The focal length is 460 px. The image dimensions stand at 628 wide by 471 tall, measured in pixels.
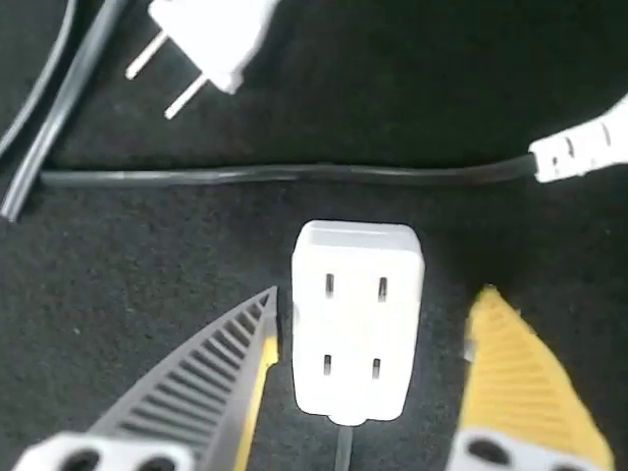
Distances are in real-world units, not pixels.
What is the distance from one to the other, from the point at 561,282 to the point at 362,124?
2.64 inches

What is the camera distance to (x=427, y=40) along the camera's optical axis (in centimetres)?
11.1

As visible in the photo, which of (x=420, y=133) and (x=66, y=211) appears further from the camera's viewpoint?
(x=66, y=211)

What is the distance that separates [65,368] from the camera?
15.9 centimetres

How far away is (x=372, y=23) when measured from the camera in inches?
4.39

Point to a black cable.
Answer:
(297,175)

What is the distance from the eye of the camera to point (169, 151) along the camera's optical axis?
5.06 inches

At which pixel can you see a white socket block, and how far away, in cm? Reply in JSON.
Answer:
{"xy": [358, 328], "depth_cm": 11.7}

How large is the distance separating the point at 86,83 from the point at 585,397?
0.164 m

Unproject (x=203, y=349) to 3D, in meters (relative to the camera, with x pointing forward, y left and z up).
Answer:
(0.101, 0.024, -0.025)

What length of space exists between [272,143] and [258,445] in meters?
0.101

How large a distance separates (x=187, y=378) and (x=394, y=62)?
8.6 cm

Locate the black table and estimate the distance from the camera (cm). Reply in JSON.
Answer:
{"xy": [113, 267], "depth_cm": 14.3}

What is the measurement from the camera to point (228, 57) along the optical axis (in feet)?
0.382

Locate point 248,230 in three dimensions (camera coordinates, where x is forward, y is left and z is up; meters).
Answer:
(0.133, 0.019, 0.001)

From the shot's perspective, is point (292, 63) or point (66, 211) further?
point (66, 211)

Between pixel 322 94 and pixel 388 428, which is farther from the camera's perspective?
pixel 388 428

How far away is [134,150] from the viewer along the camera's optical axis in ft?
0.426

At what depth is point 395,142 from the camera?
119mm

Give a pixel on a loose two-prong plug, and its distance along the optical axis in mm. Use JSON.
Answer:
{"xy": [210, 33], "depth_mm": 115}

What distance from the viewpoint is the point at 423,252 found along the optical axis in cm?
12.7
